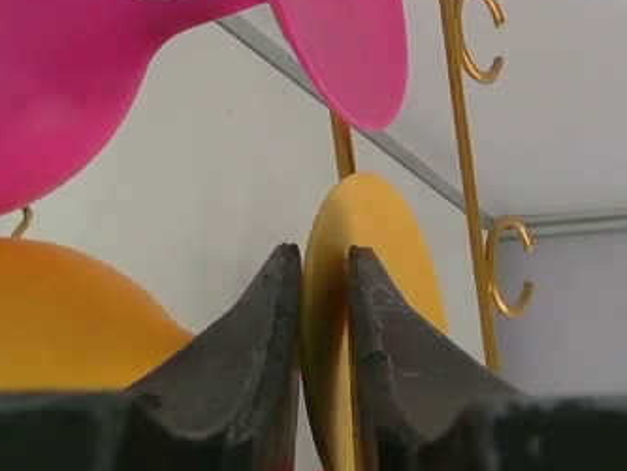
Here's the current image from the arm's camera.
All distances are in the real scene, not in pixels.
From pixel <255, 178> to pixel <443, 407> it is 0.603m.
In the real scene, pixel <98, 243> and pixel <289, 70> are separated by 0.291m, point to point.
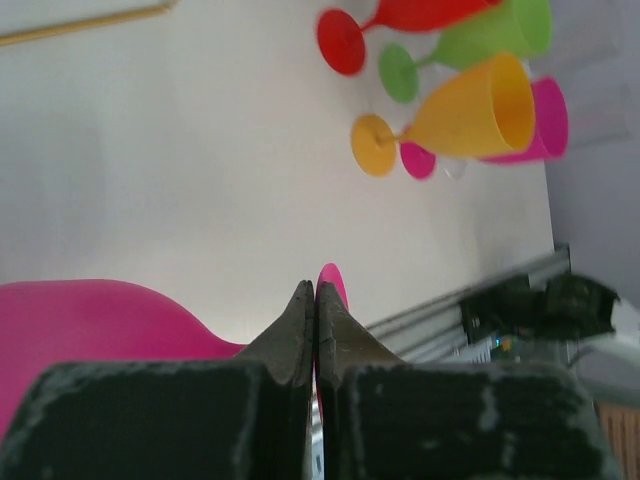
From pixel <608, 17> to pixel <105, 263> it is 0.896m.
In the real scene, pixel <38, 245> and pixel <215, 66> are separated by 0.200m, point to point.
